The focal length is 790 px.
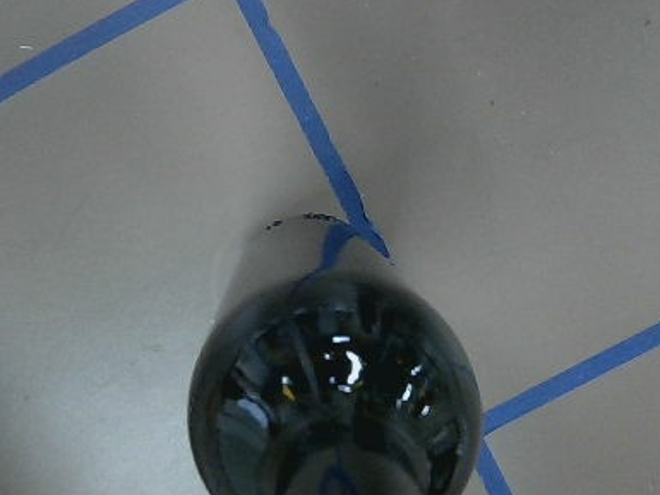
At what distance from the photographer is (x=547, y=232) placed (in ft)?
1.202

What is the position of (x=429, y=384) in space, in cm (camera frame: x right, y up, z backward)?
(2.4, -3.3, -19.0)

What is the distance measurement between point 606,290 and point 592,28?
118mm

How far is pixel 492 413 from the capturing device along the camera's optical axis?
373 mm

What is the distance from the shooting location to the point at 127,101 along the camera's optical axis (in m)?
0.350

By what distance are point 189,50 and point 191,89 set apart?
1.7 cm

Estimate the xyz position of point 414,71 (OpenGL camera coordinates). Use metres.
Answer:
(0.037, 0.079, -0.356)

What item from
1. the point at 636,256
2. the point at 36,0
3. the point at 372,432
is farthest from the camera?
the point at 636,256

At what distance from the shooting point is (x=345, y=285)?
20.2 centimetres

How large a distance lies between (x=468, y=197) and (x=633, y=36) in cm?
10.1

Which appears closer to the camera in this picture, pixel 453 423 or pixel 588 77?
pixel 453 423

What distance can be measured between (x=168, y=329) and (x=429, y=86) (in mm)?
162

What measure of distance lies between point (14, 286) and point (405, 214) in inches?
7.13

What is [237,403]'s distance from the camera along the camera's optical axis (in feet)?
0.617

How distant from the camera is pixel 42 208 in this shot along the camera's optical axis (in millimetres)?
353

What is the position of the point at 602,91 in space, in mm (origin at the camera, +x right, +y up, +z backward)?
(122, 70, -361)

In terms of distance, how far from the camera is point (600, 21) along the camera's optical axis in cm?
35.8

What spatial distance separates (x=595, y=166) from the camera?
0.364 metres

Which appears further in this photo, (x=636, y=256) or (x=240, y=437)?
(x=636, y=256)

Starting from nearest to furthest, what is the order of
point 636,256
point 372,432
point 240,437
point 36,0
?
point 372,432
point 240,437
point 36,0
point 636,256

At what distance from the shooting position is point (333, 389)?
177 mm

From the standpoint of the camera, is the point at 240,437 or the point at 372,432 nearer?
the point at 372,432

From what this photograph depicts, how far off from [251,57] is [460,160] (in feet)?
0.342
